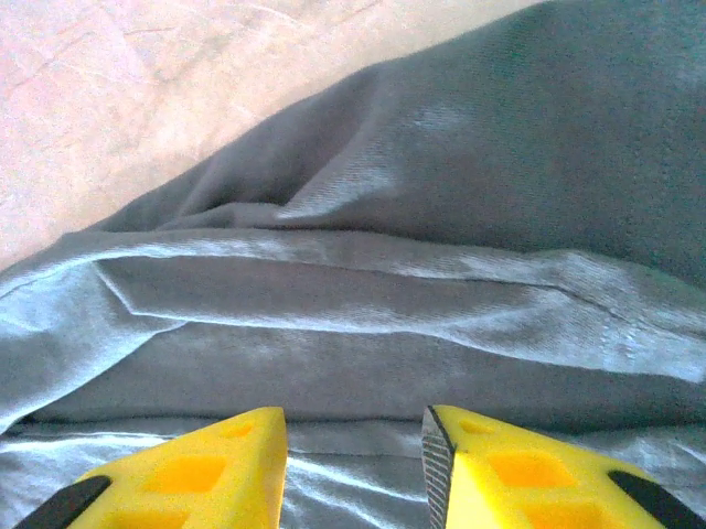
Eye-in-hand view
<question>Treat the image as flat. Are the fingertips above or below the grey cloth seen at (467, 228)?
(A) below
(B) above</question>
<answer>A</answer>
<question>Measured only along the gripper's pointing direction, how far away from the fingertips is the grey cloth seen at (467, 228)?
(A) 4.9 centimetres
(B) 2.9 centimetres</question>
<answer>A</answer>
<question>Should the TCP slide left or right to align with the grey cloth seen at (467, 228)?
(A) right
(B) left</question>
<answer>A</answer>
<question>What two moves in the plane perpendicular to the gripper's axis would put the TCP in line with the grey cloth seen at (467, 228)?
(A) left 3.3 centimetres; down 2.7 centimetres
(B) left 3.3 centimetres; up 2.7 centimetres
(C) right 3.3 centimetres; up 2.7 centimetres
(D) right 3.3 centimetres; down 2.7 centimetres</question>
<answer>C</answer>
